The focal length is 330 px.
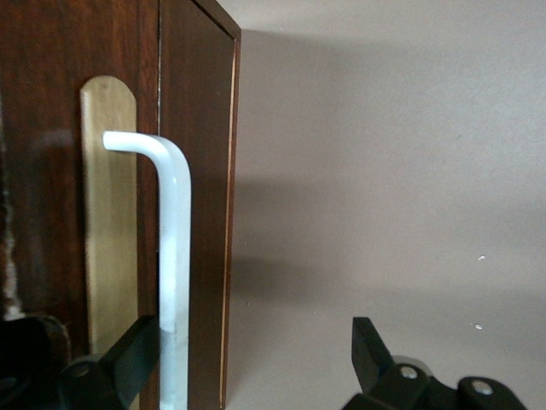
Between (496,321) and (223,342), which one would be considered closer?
(496,321)

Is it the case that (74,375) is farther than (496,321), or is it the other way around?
(496,321)

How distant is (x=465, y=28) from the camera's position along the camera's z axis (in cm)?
22.5

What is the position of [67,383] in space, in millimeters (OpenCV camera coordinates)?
(-62, 52, 98)

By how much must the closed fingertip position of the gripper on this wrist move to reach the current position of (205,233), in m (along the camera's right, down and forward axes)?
(-0.041, -0.044, 0.075)

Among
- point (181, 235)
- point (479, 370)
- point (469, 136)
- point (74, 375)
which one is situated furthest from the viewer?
point (479, 370)

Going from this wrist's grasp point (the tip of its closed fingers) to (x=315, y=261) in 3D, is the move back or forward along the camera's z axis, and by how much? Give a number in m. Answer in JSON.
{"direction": "forward", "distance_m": 0.113}

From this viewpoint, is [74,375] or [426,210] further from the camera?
[426,210]

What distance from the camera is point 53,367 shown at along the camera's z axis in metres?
0.121

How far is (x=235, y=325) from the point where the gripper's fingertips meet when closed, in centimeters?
15.0

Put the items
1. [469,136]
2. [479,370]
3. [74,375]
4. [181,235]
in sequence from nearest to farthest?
[74,375], [181,235], [469,136], [479,370]

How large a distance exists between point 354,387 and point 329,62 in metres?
0.269

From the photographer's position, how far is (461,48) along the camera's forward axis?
22.8 cm

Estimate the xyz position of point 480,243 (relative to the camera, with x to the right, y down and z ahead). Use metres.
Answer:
(0.152, 0.026, 0.243)

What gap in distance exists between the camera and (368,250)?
0.265 meters

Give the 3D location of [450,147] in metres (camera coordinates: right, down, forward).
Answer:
(0.127, -0.045, 0.239)

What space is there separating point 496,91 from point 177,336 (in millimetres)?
252

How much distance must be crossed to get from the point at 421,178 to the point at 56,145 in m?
0.228

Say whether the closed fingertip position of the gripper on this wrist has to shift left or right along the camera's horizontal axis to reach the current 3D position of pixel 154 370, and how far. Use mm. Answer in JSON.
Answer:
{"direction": "left", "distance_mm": 52}

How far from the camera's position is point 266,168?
0.903 ft

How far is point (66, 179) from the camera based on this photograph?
11.4 cm

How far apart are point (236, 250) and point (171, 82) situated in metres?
0.160

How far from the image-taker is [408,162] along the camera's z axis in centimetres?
24.7

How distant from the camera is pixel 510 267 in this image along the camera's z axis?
241mm

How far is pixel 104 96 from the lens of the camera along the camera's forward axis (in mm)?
124

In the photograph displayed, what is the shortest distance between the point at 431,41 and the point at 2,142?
25.3cm
